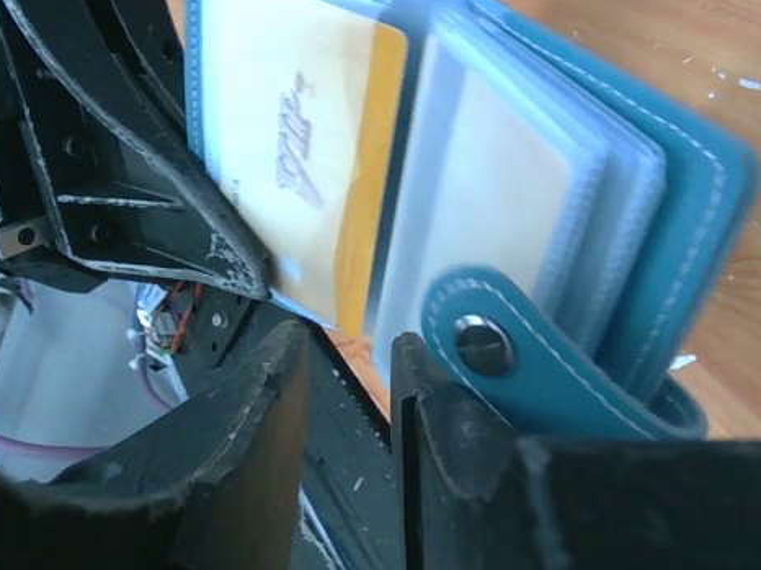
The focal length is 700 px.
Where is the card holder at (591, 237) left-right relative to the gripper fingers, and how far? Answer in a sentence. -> The horizontal offset in the image from the tool tip to the card holder at (591, 237) is 4.0 centimetres right.
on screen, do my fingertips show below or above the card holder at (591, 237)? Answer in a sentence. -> The fingertips appear below the card holder at (591, 237) in the shot.
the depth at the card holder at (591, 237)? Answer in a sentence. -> Along the camera's viewing axis, the card holder at (591, 237) is 10.8 centimetres out.
